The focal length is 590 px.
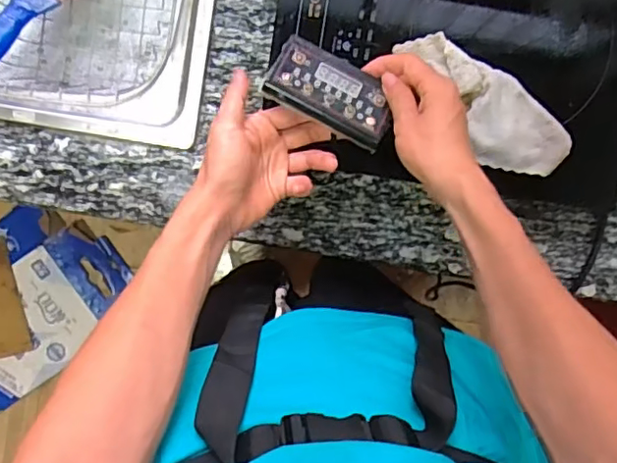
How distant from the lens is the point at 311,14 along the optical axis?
0.55 meters

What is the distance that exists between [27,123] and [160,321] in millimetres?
334

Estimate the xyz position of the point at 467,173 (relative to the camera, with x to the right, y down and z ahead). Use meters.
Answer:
(0.118, -0.043, 0.435)

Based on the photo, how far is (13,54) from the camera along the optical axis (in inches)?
28.18

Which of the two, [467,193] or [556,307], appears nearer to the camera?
[556,307]

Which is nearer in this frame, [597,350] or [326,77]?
[597,350]

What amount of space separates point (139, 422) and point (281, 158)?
0.26m

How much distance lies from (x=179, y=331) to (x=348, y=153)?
0.947ft

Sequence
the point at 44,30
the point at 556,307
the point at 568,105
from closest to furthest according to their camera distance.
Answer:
the point at 556,307
the point at 568,105
the point at 44,30

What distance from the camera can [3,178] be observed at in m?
0.62

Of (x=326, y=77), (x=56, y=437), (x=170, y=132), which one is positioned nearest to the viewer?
(x=56, y=437)

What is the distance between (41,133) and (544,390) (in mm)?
534

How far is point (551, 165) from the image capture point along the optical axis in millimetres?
553

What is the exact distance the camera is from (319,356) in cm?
46.0

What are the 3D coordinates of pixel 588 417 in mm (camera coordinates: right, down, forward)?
(158, 105, 332)

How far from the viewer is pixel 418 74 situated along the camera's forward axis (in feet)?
1.59

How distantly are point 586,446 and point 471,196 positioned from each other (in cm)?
17.9

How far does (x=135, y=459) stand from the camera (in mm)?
354

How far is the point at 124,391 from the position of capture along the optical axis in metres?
0.36

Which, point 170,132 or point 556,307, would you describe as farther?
point 170,132

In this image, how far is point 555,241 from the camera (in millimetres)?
630

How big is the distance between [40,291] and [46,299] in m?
0.02

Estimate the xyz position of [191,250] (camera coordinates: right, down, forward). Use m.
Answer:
(-0.089, 0.015, 0.446)
